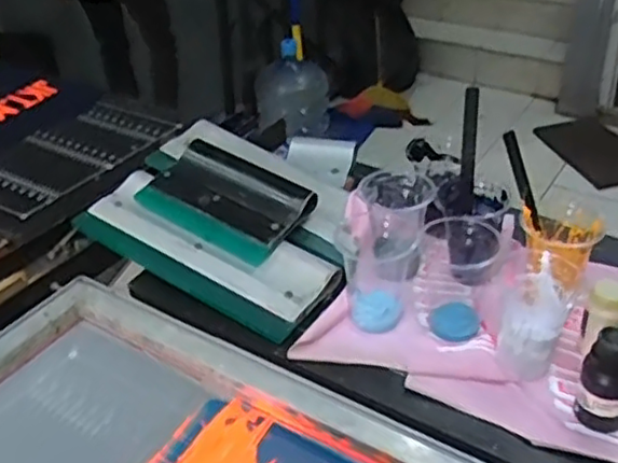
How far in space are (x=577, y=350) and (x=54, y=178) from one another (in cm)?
79.4

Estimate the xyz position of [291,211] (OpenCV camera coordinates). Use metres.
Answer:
(-0.021, -0.025, 0.878)

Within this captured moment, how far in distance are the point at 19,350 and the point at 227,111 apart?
6.768ft

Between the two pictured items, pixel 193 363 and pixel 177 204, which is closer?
pixel 193 363

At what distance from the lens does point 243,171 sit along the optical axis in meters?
0.93

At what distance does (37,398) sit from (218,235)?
263mm

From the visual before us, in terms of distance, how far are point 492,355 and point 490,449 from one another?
116mm

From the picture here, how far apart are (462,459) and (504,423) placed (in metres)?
0.08

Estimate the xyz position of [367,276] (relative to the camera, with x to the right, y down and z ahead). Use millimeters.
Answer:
(70, 54, 865)

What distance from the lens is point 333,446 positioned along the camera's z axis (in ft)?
2.20

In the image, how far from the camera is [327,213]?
93.1 centimetres

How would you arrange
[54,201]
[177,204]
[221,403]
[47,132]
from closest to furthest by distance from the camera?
[221,403]
[177,204]
[54,201]
[47,132]

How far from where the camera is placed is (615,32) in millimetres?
2560

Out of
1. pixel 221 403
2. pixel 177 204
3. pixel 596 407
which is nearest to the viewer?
pixel 596 407

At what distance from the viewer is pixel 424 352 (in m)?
0.77

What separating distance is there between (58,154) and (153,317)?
1.609ft

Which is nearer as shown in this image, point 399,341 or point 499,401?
point 499,401

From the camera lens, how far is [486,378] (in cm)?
73.1

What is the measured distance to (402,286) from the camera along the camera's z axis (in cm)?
85.2

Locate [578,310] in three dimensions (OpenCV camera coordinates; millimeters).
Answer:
(295, 87, 774)

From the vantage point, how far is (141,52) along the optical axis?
97.14 inches

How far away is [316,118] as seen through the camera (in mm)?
2517
